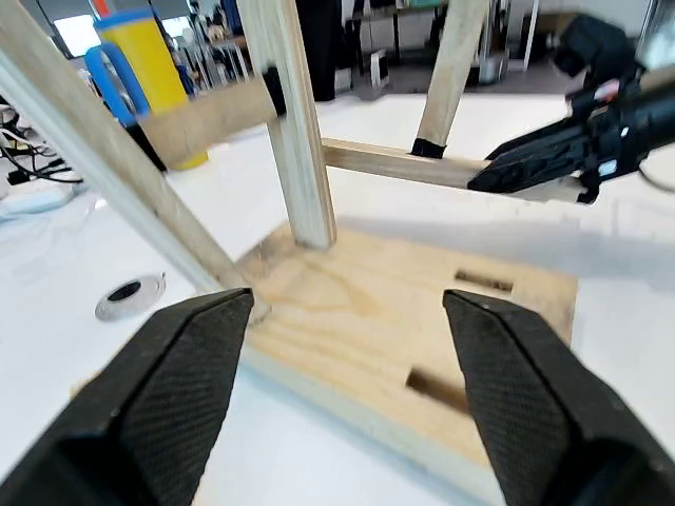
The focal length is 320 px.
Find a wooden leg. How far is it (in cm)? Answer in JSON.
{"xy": [270, 21], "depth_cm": 19.1}
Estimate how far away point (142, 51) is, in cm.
45.6
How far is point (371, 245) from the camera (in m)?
0.258
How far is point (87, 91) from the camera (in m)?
0.133
